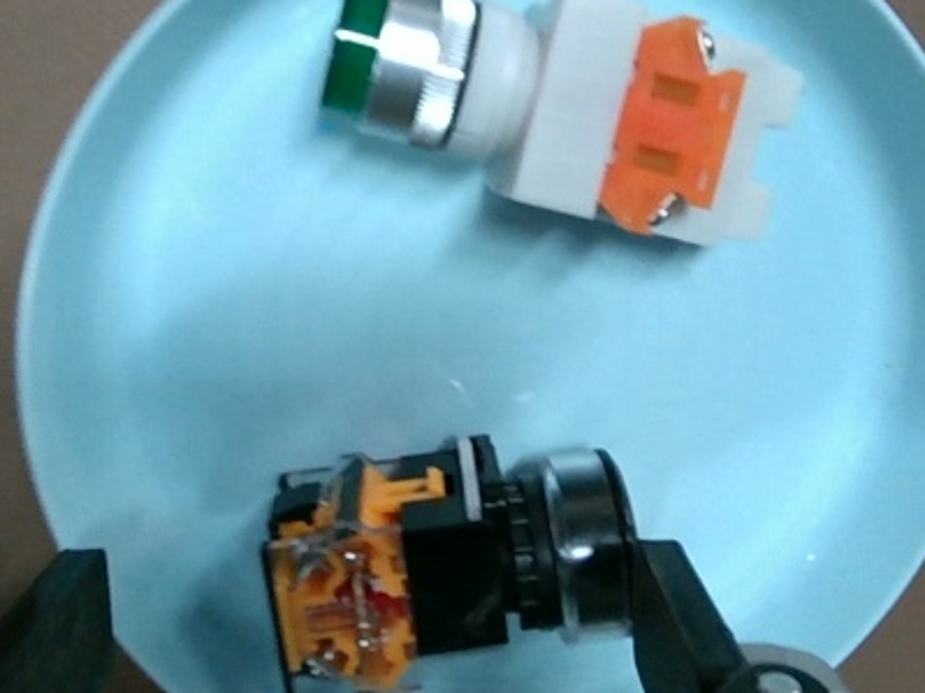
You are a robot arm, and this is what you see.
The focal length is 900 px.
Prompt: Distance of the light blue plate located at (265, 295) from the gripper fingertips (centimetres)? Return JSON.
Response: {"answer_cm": 5.4}

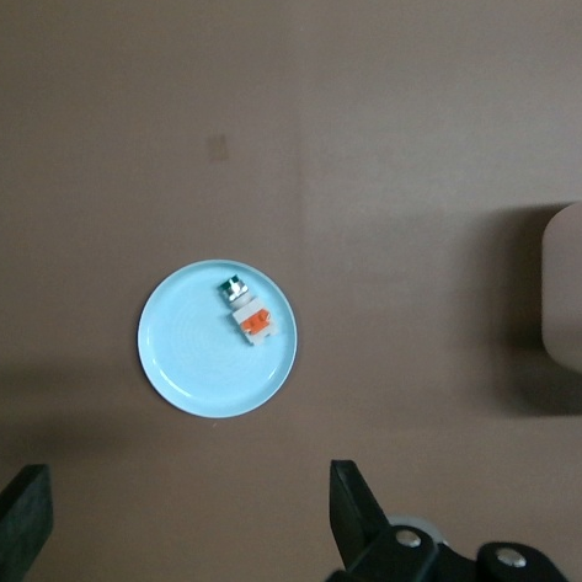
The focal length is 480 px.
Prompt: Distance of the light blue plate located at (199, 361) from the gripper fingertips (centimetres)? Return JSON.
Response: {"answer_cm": 40.5}

